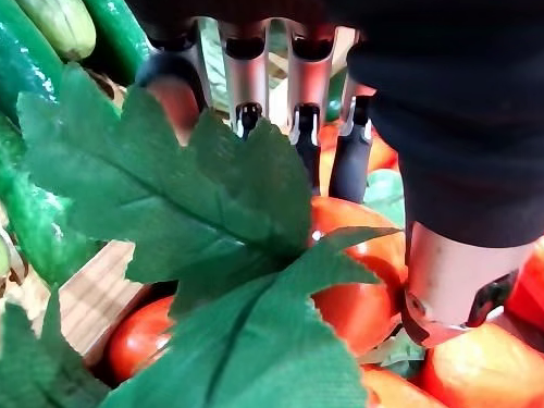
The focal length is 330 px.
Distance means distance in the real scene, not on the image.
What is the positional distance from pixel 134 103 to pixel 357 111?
7.3 cm

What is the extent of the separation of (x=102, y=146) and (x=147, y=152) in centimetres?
1.2

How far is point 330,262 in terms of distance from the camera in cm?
8.2

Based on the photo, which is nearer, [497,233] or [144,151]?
[497,233]

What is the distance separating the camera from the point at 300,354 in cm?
4.4

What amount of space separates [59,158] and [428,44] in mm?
92

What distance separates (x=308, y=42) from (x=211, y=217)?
67mm

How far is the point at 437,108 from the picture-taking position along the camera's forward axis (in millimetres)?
54

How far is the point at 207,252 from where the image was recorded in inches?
3.79

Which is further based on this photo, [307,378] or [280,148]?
[280,148]

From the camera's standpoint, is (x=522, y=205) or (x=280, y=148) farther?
(x=280, y=148)

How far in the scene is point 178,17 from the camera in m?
0.08

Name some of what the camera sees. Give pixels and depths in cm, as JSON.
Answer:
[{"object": "leaf", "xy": [169, 196], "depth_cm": 9.3}]

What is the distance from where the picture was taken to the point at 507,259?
6.3 cm

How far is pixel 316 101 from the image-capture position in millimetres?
135

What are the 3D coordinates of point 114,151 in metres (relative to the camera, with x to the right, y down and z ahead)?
(-0.042, -0.014, 0.090)

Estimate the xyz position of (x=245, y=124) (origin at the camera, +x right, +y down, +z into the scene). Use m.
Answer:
(-0.011, -0.032, 0.132)

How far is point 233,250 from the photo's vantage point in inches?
3.75
